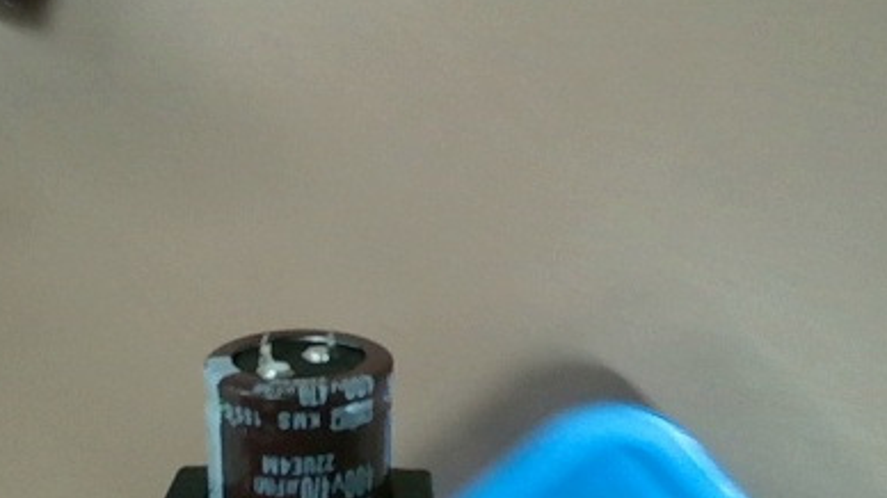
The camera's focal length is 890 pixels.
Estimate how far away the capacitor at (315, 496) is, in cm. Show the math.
Real size ≈ 2.7 cm
Opposite edges: (211, 496), (385, 496)
Size in the image = 385 - 211 = 174 px
Depth = focal length · real size / size in the image = 890 · 2.7 / 174 = 13.8 cm
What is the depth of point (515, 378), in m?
0.354
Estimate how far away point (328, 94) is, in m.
0.349
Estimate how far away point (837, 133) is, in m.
0.334
